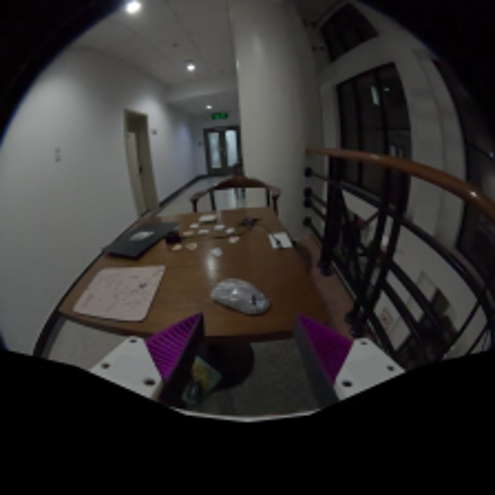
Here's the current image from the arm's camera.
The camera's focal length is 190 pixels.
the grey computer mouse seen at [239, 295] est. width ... 6.4 cm
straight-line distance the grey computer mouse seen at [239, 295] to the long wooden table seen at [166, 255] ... 33.3 cm
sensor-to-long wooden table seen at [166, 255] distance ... 58.6 cm
